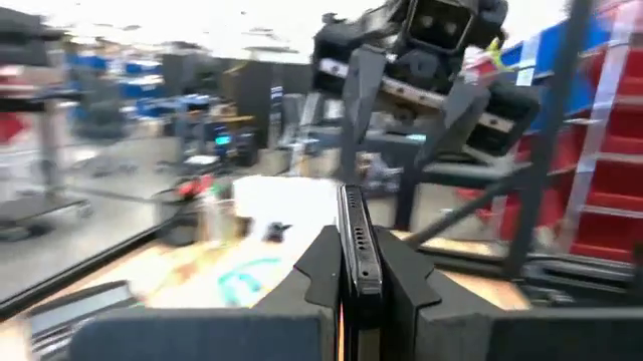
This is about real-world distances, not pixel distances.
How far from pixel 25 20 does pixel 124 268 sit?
2.24 m

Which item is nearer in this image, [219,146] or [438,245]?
[438,245]

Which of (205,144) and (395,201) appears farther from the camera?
(205,144)

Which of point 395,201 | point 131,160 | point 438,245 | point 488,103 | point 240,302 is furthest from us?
point 131,160

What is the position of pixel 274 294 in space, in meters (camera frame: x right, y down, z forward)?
(-0.010, 0.021, 0.062)

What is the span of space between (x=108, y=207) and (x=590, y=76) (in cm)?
371.1

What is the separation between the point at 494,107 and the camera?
0.841 ft

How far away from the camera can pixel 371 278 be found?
0.08 m

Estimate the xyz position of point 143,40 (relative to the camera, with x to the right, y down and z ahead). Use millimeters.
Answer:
(-2194, -1735, 3898)

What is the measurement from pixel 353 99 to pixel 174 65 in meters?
4.42

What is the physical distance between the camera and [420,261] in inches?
3.06

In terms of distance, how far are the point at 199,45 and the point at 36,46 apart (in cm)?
228.3

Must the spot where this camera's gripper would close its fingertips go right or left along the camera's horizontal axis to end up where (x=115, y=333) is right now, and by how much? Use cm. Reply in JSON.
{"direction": "left", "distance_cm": 3.3}

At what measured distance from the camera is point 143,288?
20.04 inches

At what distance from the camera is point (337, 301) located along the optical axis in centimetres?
6.5

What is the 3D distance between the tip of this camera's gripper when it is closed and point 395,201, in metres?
1.04

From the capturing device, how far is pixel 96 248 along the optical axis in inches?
85.07

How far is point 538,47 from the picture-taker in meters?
1.94

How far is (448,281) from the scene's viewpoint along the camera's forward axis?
0.07 metres

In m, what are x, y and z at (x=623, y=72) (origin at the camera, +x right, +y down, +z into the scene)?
(1.675, -0.623, 1.805)

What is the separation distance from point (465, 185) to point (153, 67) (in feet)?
13.54

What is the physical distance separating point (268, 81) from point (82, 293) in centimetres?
449.5

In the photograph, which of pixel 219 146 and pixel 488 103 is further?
pixel 219 146

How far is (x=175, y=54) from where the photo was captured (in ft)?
13.07

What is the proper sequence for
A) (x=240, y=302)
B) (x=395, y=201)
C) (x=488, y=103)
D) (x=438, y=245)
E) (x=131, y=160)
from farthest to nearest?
1. (x=131, y=160)
2. (x=395, y=201)
3. (x=438, y=245)
4. (x=240, y=302)
5. (x=488, y=103)

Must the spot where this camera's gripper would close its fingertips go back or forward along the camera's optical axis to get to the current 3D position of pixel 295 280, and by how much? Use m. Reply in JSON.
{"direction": "back", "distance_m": 0.042}

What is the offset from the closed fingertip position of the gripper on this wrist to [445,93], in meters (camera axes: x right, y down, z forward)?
(0.090, -0.093, 0.157)
